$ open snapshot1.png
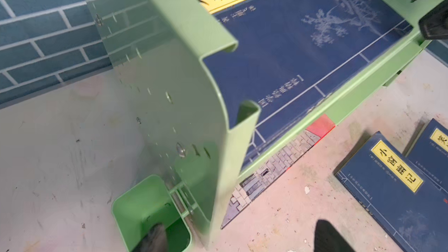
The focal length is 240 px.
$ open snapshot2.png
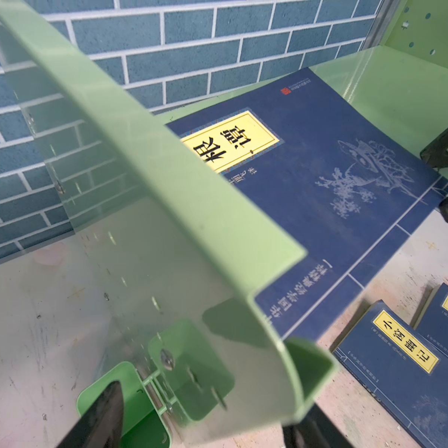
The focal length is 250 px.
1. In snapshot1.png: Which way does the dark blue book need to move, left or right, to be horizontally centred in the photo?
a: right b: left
b
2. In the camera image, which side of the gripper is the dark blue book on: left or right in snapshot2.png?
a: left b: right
b
